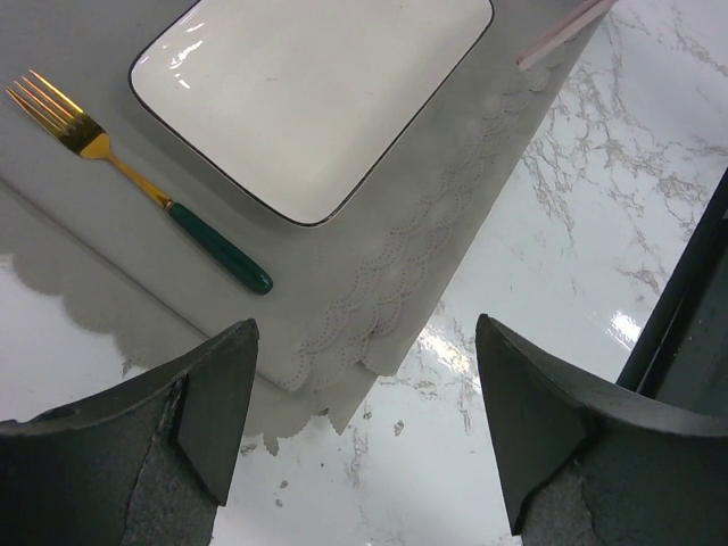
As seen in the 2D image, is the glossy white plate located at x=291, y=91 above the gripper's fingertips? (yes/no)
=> yes
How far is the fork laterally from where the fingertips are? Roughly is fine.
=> left: 20 cm
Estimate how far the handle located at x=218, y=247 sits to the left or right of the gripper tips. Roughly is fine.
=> left: 10 cm
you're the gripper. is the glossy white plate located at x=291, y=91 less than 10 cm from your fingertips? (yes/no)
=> no
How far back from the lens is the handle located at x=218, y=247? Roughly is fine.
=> approx. 29 cm
